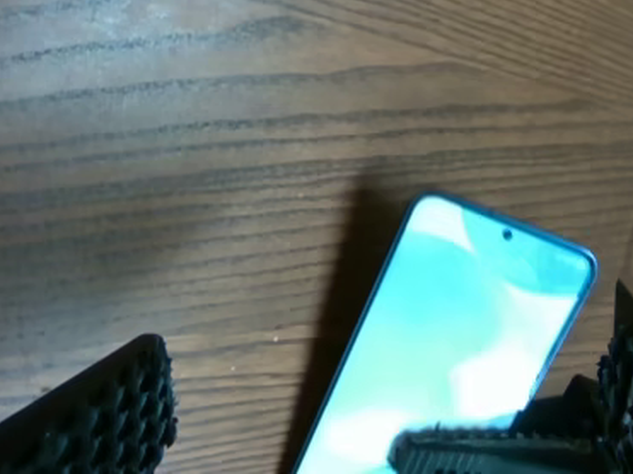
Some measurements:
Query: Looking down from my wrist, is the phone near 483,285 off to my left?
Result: no
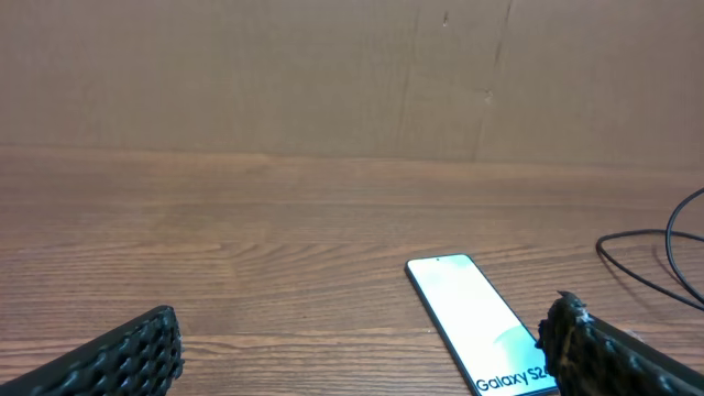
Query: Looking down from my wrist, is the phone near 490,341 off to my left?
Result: no
